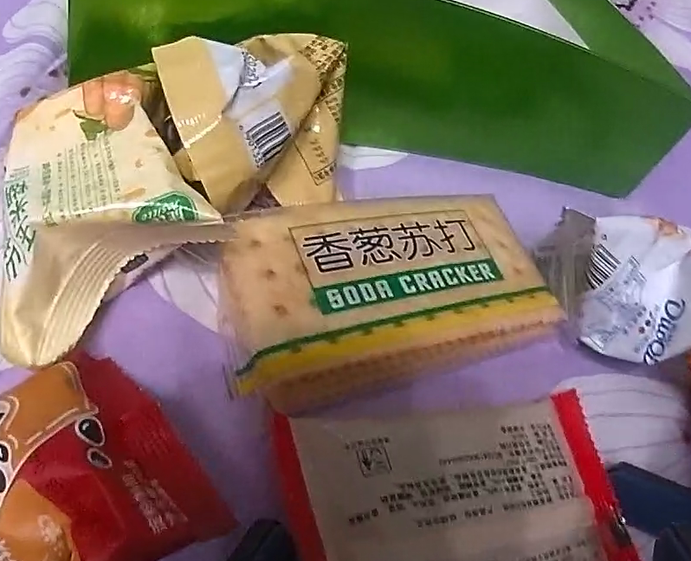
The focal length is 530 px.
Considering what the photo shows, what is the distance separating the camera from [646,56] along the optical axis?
0.792 ft

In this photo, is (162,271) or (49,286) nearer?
(49,286)

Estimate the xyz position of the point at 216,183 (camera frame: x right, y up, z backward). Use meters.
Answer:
(-0.036, 0.027, -0.144)

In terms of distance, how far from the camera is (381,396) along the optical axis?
0.469ft

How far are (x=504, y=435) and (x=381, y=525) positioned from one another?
44mm

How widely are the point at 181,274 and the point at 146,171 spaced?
0.040 meters

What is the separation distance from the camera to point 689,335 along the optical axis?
0.142 m

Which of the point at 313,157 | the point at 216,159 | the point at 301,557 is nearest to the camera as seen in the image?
the point at 301,557

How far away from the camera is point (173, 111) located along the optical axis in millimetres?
138

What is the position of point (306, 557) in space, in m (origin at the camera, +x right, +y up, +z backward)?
(-0.011, -0.059, -0.105)

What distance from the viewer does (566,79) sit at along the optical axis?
191 mm

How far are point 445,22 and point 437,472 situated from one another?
0.145 m

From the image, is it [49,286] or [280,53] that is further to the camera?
[280,53]

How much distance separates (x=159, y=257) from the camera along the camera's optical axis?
14.3cm

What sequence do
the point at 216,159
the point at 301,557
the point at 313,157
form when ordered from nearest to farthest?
the point at 301,557 < the point at 216,159 < the point at 313,157

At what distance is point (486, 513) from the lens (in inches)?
4.46

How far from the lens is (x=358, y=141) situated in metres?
0.212

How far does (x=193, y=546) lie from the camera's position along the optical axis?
0.344 ft

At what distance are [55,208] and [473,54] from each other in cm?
14.5

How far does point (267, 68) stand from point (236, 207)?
4.1 cm

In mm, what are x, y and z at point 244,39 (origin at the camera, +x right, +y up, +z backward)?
(-37, 81, -165)

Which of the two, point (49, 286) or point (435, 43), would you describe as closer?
point (49, 286)

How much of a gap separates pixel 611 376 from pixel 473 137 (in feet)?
0.371
